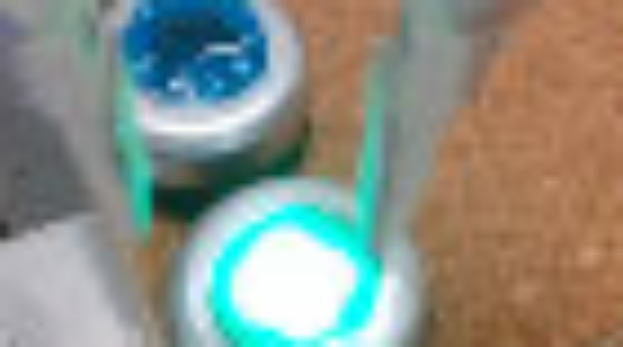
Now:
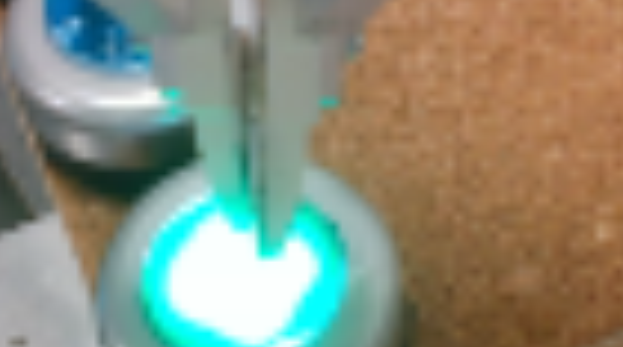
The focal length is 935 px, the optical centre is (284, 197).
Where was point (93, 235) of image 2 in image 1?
[148, 244]
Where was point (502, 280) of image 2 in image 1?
[507, 291]
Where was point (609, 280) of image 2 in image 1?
[596, 294]
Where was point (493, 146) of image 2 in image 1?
[497, 177]
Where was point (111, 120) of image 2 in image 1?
[173, 144]
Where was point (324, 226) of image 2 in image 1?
[362, 241]
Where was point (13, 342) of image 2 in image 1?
out of view
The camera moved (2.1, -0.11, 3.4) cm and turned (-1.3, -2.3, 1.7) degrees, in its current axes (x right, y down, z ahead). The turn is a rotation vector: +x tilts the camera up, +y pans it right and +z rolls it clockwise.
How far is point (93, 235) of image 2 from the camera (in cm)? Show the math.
Same point in image 1: (148, 244)
Lens distortion: small
Corrected for the turn = (148, 244) rotated by (1.3, 2.3, -1.7) degrees = (187, 226)
Parallax in x = 187 - 93 = 94 px
Pixels from centre = 187 - 284 = -97 px
Depth = (focal length * move right - pixels from centre * move ahead) / parallax = (935 * 2.1 - (-97) * 3.4) / 94 = (1963.5 - (-329.8)) / 94 = 2293.3 / 94 = 24.4 cm
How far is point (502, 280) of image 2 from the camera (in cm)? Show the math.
Same point in image 1: (507, 291)
Lens distortion: small
Corrected for the turn = (507, 291) rotated by (1.3, 2.3, -1.7) degrees = (549, 263)
Parallax in x = 549 - 502 = 47 px
Pixels from centre = 549 - 284 = 265 px
Depth = (focal length * move right - pixels from centre * move ahead) / parallax = (935 * 2.1 - 265 * 3.4) / 47 = (1963.5 - 901) / 47 = 1062.5 / 47 = 22.6 cm
